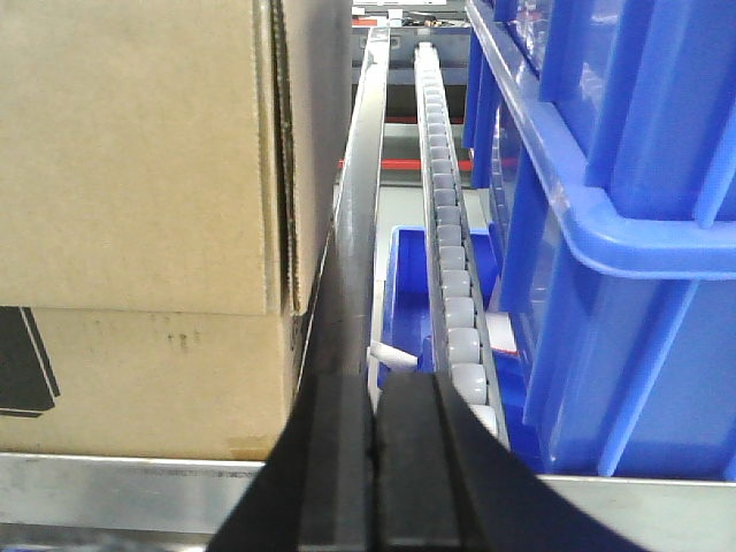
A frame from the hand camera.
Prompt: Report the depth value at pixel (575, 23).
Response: approx. 28.8cm

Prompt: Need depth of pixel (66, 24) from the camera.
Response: approx. 16.9cm

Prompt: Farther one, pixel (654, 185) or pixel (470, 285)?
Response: pixel (470, 285)

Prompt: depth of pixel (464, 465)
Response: approx. 7.9cm

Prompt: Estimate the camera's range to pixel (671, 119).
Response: approx. 20.1cm

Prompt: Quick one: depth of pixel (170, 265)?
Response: approx. 20.8cm

